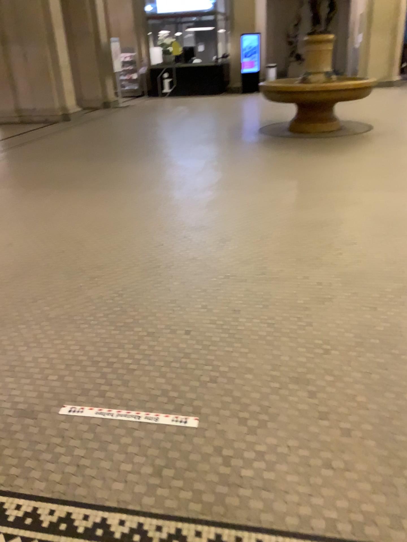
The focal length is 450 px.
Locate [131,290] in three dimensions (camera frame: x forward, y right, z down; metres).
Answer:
(2.83, -0.45, 0.16)

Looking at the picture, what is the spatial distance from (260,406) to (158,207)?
2775 millimetres

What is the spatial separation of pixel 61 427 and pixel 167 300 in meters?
1.06

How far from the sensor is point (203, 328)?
7.88 ft

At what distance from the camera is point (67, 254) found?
134 inches

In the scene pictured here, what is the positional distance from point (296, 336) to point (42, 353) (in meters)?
1.30

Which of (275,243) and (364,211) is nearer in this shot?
(275,243)

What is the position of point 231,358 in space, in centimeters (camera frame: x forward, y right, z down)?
(216, 14, 45)

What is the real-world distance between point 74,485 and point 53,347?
2.92 feet

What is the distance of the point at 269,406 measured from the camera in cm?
185

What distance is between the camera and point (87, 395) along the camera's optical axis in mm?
1957

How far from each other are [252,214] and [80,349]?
223 centimetres

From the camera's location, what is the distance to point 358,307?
250 cm

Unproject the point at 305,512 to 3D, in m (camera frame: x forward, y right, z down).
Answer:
(1.41, 0.32, 0.78)

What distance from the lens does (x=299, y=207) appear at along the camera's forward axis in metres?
4.11

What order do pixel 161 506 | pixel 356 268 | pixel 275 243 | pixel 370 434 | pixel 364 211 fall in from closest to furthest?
pixel 161 506
pixel 370 434
pixel 356 268
pixel 275 243
pixel 364 211

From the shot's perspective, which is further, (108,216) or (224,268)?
(108,216)

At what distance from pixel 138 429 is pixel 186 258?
1627mm

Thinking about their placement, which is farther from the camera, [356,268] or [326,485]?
[356,268]

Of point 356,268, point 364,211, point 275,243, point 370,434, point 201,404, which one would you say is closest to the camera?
point 370,434

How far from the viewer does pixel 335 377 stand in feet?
6.54

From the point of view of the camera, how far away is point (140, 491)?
1520 mm

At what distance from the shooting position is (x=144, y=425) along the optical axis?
5.86ft
